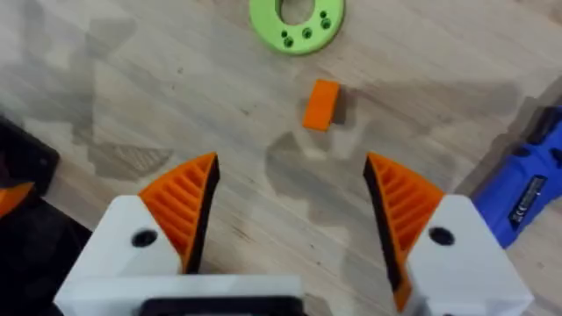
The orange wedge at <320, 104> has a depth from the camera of 28.4 cm.
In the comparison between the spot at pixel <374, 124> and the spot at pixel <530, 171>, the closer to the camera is the spot at pixel <530, 171>.
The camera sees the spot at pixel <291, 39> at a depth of 31.8 cm.
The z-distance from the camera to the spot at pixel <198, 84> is 35.1 cm.
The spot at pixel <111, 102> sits 37.2 cm from the camera.
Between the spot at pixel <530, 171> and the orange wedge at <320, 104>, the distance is 18.1 cm.
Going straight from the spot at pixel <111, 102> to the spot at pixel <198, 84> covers 10.9 cm.
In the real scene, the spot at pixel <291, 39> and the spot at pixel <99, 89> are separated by 22.9 cm, point to point.
